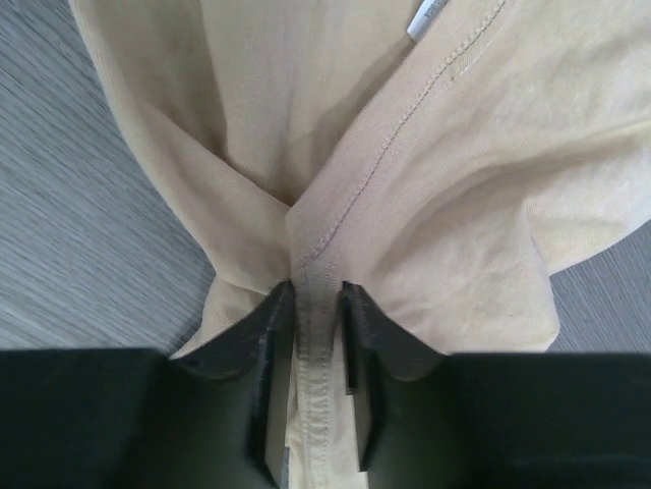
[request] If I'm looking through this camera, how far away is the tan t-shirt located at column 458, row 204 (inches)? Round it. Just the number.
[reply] 6
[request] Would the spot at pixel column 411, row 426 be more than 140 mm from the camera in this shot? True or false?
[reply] false
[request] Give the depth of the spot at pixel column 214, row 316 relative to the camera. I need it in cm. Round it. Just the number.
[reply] 15
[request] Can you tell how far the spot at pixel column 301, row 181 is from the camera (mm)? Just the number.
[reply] 147
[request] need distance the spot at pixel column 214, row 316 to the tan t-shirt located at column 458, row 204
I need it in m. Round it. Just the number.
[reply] 0.10
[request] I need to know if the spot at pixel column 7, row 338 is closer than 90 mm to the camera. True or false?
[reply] false
